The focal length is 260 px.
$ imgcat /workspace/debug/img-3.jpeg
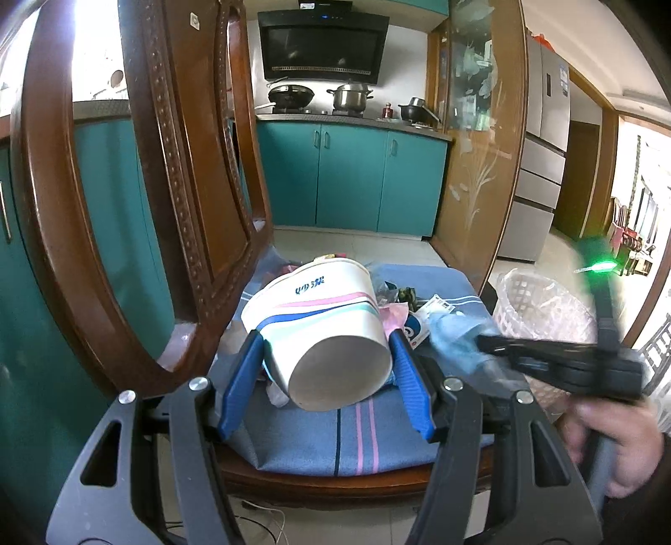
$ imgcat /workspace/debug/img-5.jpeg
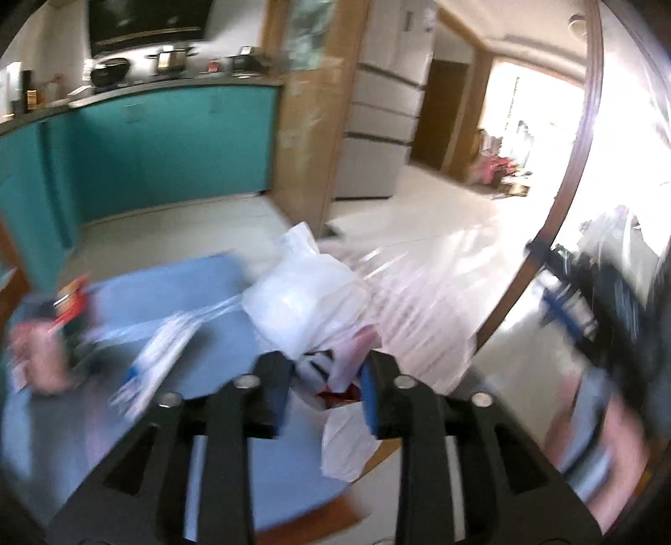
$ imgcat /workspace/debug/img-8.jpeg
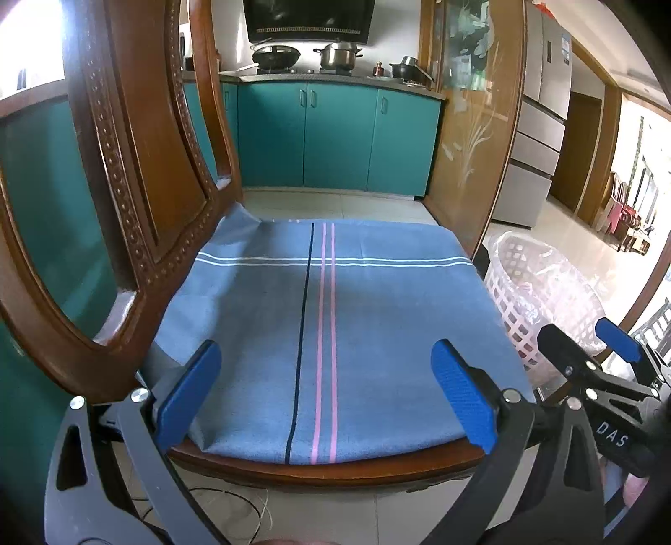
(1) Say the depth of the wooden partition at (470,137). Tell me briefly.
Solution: 1.06 metres.
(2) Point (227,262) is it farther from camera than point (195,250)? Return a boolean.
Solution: true
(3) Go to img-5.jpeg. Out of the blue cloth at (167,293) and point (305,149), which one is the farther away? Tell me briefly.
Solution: Point (305,149) is more distant.
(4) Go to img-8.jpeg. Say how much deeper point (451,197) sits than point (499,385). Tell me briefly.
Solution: It's 1.11 metres deeper.
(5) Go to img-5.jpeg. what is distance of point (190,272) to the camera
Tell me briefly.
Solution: The camera is 0.36 metres from point (190,272).
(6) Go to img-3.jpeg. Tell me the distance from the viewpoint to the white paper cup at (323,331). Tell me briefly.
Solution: Estimated at 0.10 metres.
